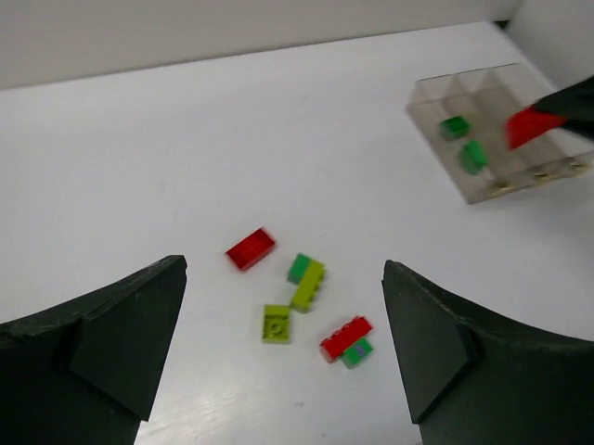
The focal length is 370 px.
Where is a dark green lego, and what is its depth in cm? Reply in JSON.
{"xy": [455, 129], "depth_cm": 62.5}
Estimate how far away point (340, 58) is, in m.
0.721
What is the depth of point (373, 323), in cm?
47.0
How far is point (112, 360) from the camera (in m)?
0.092
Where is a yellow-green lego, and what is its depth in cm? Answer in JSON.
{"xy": [314, 273], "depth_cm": 46.2}
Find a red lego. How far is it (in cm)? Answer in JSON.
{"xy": [258, 245], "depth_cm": 48.9}
